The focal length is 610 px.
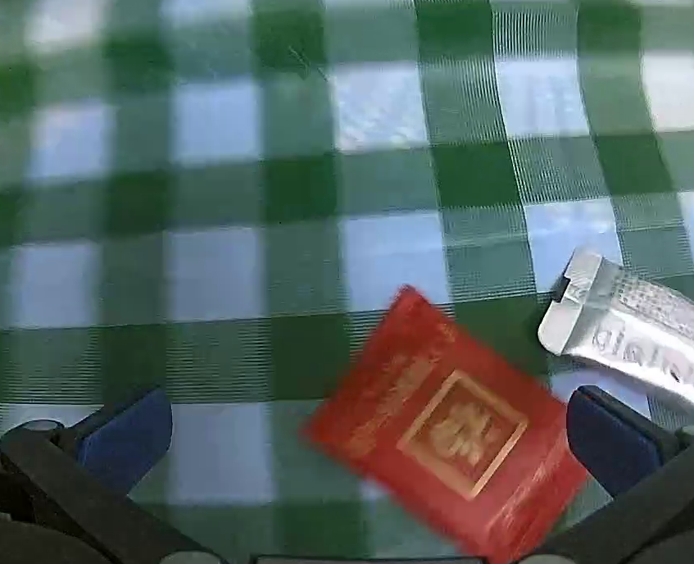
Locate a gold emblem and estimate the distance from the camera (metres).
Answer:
[449, 426], 0.172 metres

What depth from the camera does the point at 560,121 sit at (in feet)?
0.65

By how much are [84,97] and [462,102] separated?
14.2 cm

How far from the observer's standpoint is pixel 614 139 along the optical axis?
0.646 ft

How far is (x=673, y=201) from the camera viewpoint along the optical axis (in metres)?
0.19

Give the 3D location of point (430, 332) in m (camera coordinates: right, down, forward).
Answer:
(0.025, 0.015, 0.182)

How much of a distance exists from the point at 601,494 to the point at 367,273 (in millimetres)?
100

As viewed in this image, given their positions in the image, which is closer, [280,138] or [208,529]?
[208,529]

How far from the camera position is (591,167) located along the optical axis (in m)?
0.20

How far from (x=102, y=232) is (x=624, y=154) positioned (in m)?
0.18

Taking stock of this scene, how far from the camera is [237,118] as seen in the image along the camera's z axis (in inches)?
8.12

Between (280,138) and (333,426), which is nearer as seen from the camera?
(333,426)

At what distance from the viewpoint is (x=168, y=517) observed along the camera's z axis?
17.1 centimetres

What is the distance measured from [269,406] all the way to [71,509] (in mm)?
109

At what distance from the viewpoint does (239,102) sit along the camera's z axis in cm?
20.7

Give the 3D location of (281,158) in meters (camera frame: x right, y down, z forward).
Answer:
(-0.022, -0.041, 0.201)

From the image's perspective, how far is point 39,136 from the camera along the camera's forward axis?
0.690ft

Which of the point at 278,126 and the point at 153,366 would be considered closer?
the point at 153,366
